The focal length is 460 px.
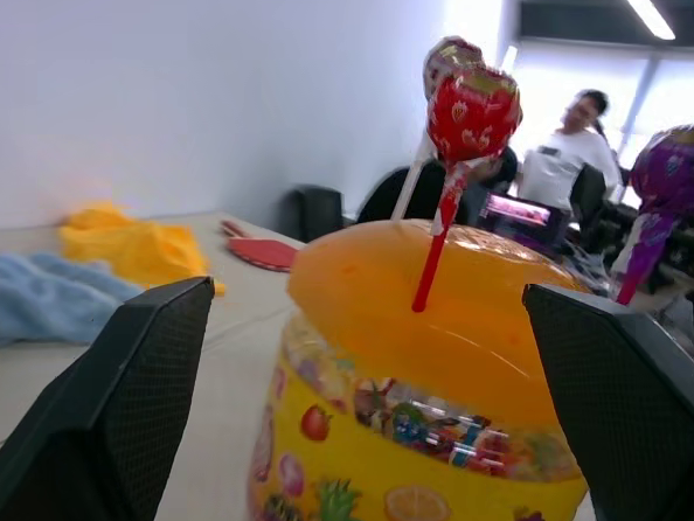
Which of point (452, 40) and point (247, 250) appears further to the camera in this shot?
point (247, 250)

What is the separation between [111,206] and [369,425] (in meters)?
0.71

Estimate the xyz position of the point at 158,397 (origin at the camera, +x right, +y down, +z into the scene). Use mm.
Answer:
(-29, 21, 71)

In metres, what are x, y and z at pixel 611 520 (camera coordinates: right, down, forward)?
(0.041, 0.041, 0.071)

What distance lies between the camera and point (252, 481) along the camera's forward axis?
0.20 metres

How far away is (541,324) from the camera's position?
96mm

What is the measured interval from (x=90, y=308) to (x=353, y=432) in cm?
35.2

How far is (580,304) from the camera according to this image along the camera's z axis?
82mm

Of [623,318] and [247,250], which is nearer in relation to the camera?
[623,318]

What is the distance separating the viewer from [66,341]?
40.5 centimetres

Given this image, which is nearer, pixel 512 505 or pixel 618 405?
pixel 618 405

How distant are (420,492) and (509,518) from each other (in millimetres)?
31

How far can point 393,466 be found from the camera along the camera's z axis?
151 mm

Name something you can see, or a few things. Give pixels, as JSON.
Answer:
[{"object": "seated person", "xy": [568, 154]}]

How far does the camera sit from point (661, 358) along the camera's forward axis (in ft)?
0.21

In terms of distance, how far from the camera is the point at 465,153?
16.3cm

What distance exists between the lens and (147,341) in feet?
0.22
